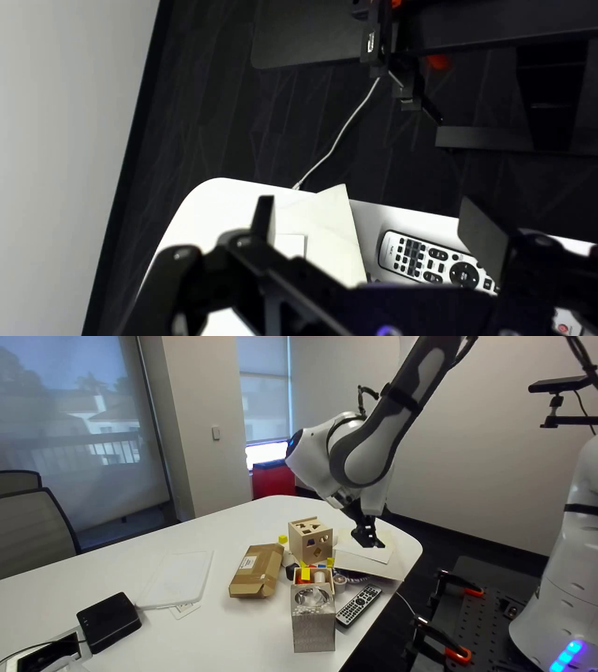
**What is the Euclidean distance between pixel (361, 75) and the cover at (331, 228)?**
Straight-line distance, pixel (361, 75) to the cover at (331, 228): 3.5 feet.

**Estimate how far from the lens pixel (456, 146) is.**
The distance from the camera to pixel (456, 146) comes out to 3.7 feet.

**what is distance of pixel (446, 222) to the camera**
The distance from the camera to pixel (446, 222) is 1.3 feet.

**Which of the cover at (331, 228) or pixel (23, 254) is the shorter distance from the camera?**
Measured from the camera, the closer of the cover at (331, 228) and pixel (23, 254) is the cover at (331, 228).

**Determine whether pixel (97, 256) is positioned farther from the camera than pixel (243, 67). (Y/N)**
Y

**Is pixel (410, 267) further away from the camera than pixel (361, 75)? (Y/N)**
N

**Length of the straight line joining pixel (456, 146) and pixel (97, 256)?**
Straight-line distance, pixel (456, 146) to pixel (97, 256): 7.6 feet.

